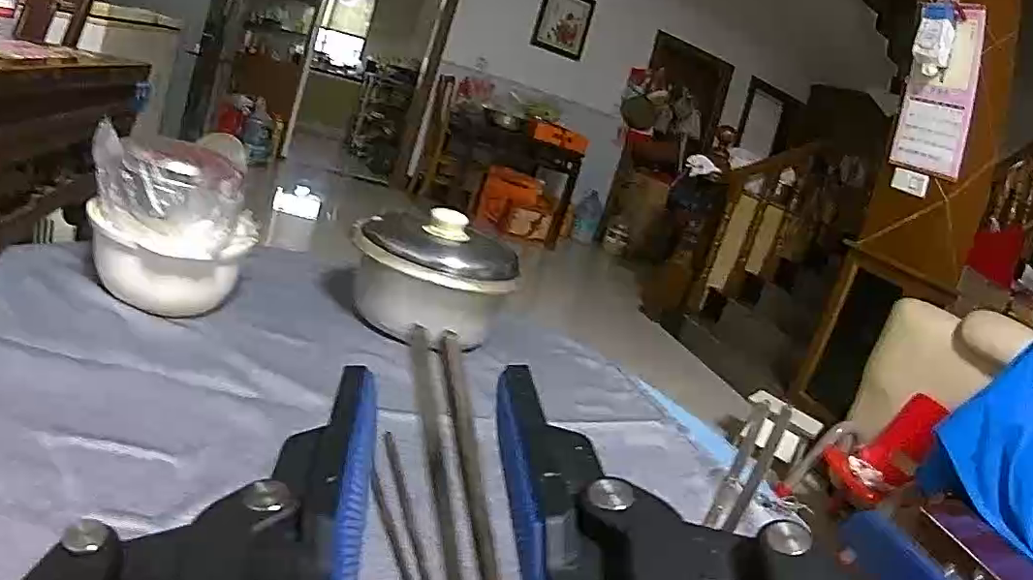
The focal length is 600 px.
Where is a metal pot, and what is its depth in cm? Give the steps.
Location: (439, 276)
Endpoints: (357, 264), (517, 287)
Size in the image = √((517 − 357)² + (287 − 264)²) = 162 px
Real size ≈ 18.2 cm
Depth = focal length × real size / size in the image = 600 × 18.2 / 162 = 67.4 cm
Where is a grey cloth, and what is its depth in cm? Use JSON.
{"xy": [46, 403], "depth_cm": 35.6}
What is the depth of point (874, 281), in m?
1.915
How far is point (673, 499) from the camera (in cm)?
48.0
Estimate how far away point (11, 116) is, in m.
0.529
